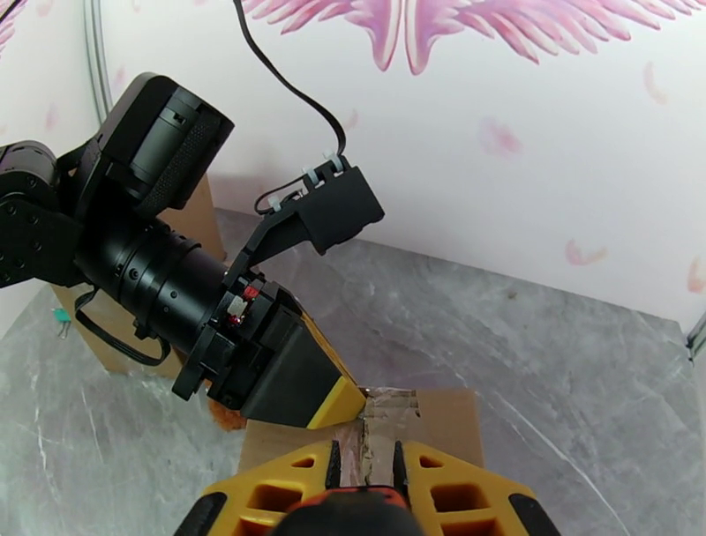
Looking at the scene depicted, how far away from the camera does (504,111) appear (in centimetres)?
38.9

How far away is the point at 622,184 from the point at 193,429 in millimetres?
588

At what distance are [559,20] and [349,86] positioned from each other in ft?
0.918

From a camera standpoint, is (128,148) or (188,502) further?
(188,502)

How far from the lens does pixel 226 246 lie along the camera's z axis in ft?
1.829

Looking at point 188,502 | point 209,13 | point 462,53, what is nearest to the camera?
point 188,502

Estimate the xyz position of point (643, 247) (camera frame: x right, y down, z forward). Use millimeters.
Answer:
(402, -33, 414)

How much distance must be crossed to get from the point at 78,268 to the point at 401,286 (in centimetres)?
40.5

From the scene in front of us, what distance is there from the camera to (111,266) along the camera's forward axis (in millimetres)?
159

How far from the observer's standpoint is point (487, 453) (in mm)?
326

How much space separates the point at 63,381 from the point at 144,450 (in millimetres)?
178

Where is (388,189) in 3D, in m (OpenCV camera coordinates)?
(0.034, -0.112, 0.510)

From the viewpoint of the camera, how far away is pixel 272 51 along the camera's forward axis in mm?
427

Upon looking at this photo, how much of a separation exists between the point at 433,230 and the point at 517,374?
23.4 centimetres

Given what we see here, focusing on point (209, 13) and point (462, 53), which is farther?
point (209, 13)

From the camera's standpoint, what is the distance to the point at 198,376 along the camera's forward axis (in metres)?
0.153

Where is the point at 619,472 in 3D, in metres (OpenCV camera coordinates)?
(0.287, 0.227, 0.287)

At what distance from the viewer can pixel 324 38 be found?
39.9cm

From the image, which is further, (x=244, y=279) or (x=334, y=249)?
(x=334, y=249)

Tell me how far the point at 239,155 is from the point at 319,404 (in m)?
0.482

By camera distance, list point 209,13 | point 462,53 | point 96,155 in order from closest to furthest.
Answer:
point 96,155 → point 462,53 → point 209,13

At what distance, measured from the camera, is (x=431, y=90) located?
0.405 meters

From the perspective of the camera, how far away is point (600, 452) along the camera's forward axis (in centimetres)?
31.0
